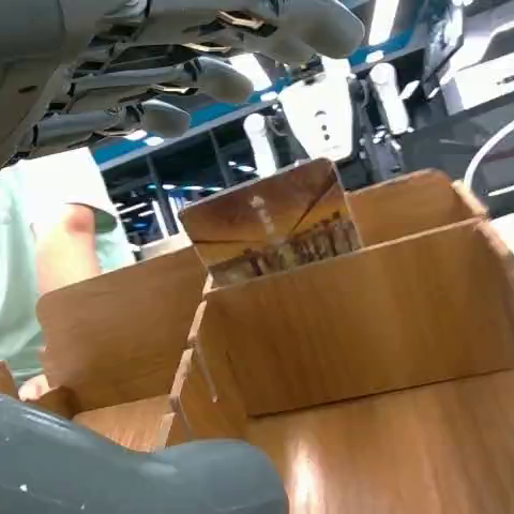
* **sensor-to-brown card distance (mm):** 150
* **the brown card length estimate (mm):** 51
